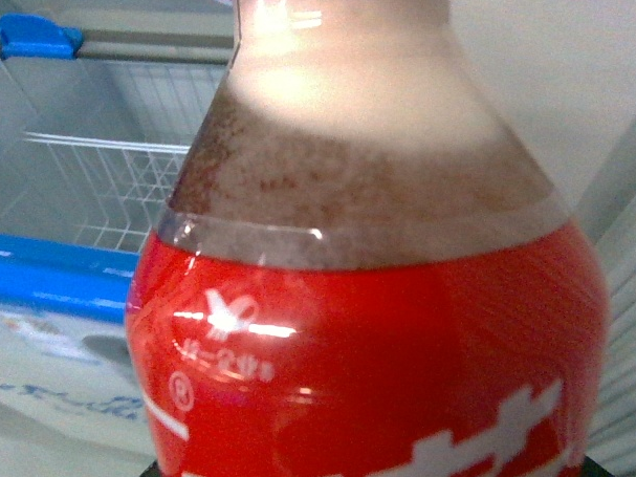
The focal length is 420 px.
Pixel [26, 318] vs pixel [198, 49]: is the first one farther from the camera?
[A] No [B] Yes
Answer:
A
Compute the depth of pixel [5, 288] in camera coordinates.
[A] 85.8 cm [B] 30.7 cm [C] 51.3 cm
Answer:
B
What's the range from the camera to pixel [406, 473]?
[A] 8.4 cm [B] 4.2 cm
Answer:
A
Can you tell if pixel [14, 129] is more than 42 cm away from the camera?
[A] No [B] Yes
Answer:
B
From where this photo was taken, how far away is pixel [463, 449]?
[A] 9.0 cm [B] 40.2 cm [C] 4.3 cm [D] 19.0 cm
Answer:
A
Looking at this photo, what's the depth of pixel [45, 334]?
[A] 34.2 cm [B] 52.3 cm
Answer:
A
